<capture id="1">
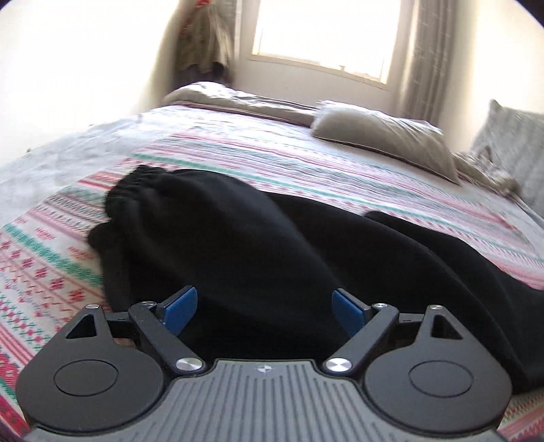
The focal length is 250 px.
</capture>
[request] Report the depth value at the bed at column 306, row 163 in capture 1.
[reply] ~21.4 inches
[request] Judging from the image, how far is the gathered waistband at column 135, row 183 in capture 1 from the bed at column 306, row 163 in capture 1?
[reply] ~15.7 inches
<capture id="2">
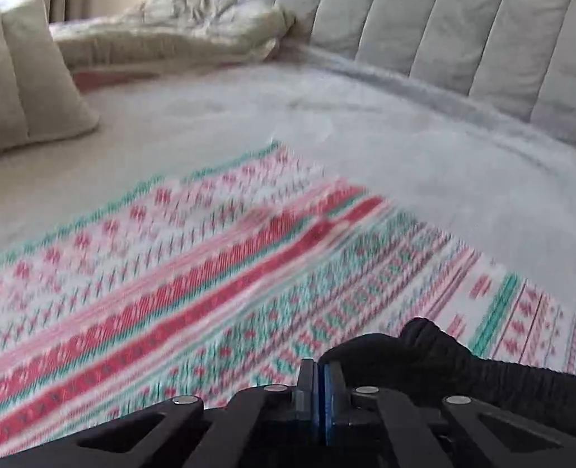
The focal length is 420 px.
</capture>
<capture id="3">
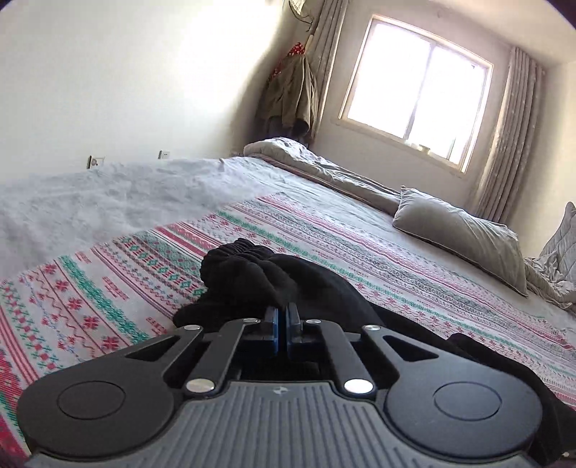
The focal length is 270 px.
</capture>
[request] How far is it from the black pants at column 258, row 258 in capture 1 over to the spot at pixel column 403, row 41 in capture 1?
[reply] ~114.0 inches
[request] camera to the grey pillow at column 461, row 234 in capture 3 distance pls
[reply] ~32.0 inches
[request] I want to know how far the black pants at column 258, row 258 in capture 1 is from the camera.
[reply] ~6.7 inches
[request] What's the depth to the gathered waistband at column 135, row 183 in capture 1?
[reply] ~9.0 inches
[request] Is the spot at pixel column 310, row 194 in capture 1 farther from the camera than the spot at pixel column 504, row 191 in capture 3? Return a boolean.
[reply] False
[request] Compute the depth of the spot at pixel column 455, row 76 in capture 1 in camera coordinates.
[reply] ~64.6 inches
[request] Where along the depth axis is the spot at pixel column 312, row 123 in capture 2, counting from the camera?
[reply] ~23.4 inches
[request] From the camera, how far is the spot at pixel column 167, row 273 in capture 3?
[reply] ~11.8 inches
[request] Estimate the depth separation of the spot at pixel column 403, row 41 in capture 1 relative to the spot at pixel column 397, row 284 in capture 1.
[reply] ~61.2 inches
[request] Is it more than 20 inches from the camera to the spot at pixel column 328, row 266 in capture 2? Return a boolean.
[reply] False
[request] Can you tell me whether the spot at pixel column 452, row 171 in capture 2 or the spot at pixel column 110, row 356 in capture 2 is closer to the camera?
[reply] The spot at pixel column 110, row 356 in capture 2
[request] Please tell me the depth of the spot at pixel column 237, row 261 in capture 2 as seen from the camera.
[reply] ~11.7 inches
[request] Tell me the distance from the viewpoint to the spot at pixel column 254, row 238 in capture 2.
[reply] ~12.7 inches
